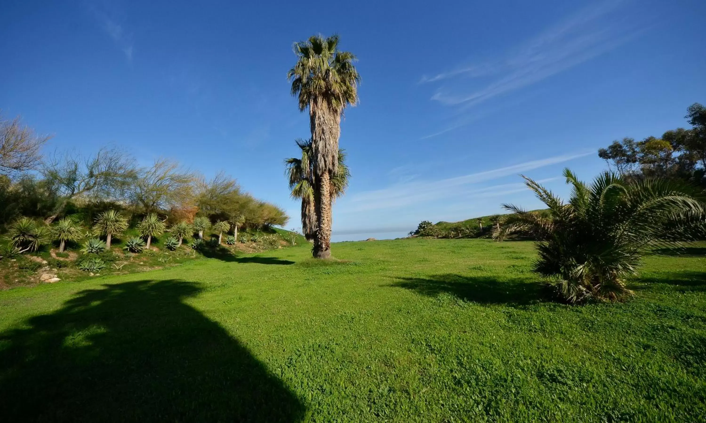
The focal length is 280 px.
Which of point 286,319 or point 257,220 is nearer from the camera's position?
point 286,319

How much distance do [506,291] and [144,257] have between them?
21538mm

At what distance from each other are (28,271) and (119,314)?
11.2 meters

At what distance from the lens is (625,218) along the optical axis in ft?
20.8

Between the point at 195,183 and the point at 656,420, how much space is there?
31650 mm

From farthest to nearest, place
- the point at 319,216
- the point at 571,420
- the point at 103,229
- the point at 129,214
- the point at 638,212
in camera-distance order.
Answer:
the point at 129,214 > the point at 103,229 > the point at 319,216 > the point at 638,212 > the point at 571,420

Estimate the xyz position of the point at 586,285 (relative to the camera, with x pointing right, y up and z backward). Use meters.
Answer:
(5.33, -1.68, -6.43)

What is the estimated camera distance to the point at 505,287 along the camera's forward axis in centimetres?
832

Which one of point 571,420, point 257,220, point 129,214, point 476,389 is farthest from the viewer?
point 257,220

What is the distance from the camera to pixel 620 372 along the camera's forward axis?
3.44 metres

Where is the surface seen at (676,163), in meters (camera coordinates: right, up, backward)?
(35.64, 5.28, -31.08)

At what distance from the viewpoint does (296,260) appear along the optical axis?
1819 centimetres

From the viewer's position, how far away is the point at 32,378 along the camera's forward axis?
3904 millimetres

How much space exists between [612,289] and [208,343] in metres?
8.61

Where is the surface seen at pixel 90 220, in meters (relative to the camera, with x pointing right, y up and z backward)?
(-19.97, -0.65, -21.41)

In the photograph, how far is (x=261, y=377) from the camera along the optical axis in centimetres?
380

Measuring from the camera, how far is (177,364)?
14.0ft

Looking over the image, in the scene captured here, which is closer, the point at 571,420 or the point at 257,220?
the point at 571,420

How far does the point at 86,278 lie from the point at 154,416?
15.7m

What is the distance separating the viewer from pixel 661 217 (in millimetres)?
6188

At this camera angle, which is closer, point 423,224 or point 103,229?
point 103,229

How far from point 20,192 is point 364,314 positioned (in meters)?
24.3

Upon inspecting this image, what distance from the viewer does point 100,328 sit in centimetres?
601
